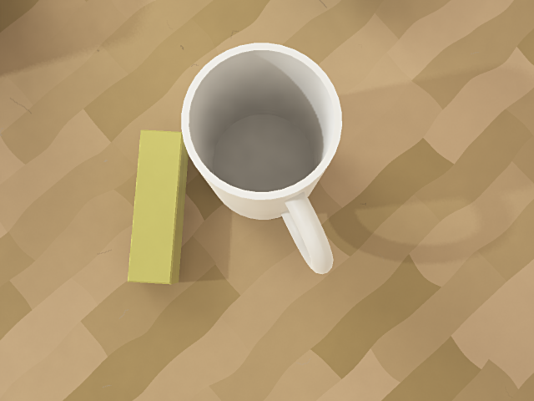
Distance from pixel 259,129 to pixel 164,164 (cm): 6.0
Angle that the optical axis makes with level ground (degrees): 83
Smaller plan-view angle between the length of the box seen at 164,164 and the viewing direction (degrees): 3
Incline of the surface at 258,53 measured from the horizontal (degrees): 89
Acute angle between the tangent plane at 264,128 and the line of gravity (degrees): 90
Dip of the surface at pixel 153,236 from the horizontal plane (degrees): 0
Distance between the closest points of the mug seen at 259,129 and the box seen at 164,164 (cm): 1.2
